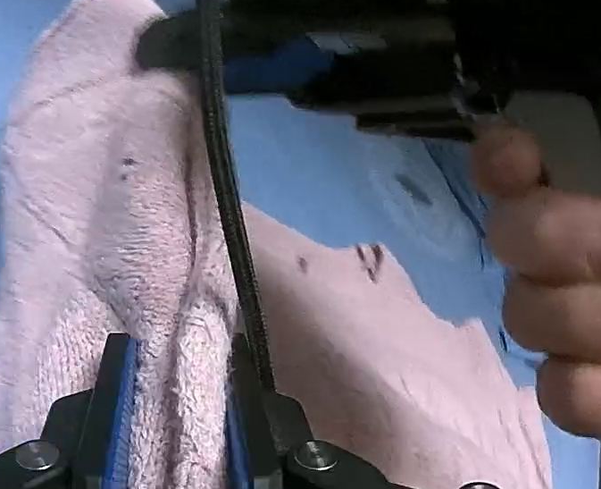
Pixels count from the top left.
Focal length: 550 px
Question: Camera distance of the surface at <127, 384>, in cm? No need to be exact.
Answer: About 10 cm.

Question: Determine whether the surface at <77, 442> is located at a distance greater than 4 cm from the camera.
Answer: Yes.

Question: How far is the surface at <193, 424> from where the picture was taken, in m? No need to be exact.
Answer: About 0.10 m.

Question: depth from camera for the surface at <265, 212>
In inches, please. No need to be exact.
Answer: About 16 in.

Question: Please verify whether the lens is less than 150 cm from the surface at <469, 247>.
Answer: Yes.

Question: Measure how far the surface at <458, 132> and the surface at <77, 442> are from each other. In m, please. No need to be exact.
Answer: About 0.12 m.

